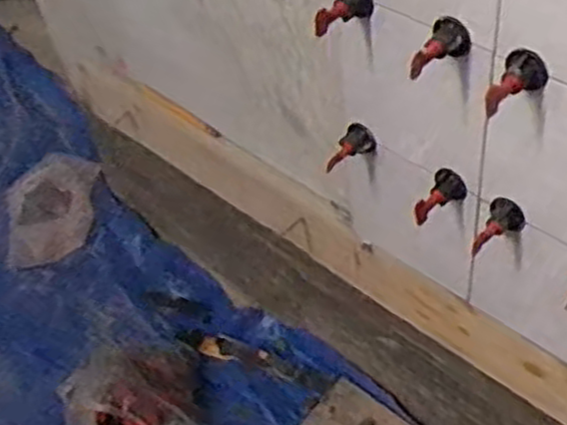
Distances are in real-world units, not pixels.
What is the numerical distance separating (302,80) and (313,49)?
0.187 feet

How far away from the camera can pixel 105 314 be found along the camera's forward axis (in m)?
1.315

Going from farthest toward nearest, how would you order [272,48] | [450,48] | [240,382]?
[240,382] → [272,48] → [450,48]

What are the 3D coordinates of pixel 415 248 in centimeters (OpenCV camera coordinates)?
(13.4, 3.7, 78.3)

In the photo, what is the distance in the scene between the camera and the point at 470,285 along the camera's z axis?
73.8 centimetres

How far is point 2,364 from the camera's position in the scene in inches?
52.14

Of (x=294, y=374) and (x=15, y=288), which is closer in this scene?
(x=294, y=374)

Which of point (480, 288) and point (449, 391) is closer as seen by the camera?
point (480, 288)

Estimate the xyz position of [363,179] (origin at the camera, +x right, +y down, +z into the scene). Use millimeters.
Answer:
(81, -34, 781)

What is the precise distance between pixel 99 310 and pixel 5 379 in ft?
0.620

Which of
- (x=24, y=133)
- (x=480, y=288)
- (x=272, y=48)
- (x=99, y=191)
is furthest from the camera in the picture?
(x=24, y=133)

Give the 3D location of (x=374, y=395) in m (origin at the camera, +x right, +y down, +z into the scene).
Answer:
(0.131, 0.263, 1.117)

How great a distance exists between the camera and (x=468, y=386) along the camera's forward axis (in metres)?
0.921

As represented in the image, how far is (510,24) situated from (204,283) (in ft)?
2.999

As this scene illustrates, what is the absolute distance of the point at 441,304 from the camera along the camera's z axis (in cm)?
82.6

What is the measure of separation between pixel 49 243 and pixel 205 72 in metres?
0.571

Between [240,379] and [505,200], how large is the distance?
0.646 m

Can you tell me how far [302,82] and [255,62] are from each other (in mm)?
100

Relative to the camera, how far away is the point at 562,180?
0.579 metres

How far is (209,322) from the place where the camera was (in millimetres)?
1304

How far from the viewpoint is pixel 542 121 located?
55.3 centimetres

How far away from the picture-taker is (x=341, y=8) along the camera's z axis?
0.612 metres

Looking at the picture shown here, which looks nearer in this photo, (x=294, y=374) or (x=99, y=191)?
(x=294, y=374)
